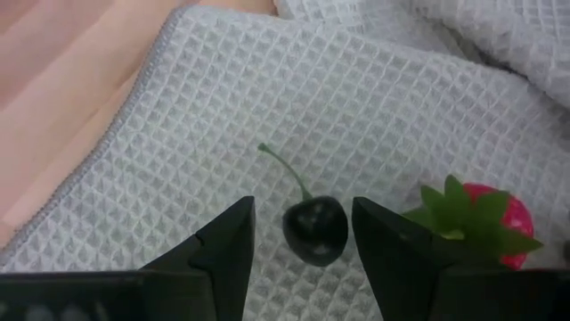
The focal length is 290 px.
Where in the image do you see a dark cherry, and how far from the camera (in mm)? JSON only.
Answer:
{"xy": [315, 229], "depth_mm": 106}

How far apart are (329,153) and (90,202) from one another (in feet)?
0.359

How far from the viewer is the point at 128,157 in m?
0.135

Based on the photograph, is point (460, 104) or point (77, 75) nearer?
point (460, 104)

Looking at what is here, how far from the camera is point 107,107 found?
5.90 inches

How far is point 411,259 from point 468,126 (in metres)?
0.090

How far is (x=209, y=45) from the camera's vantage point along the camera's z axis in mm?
134

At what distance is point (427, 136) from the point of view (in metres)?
0.128

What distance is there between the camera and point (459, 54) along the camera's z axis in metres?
0.143

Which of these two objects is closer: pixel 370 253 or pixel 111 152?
pixel 370 253

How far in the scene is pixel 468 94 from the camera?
0.422 feet

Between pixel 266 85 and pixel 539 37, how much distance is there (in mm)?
120

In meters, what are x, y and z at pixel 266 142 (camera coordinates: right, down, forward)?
(-0.007, -0.008, 0.133)

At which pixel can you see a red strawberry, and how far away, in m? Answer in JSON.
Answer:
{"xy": [485, 222], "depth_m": 0.094}

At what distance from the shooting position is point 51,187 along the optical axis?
5.30 inches

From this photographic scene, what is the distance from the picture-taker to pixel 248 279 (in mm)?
93

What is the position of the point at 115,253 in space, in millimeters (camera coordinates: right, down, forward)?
(-70, 40, 120)

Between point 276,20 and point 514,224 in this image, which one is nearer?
point 514,224

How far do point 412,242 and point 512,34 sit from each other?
4.64 inches
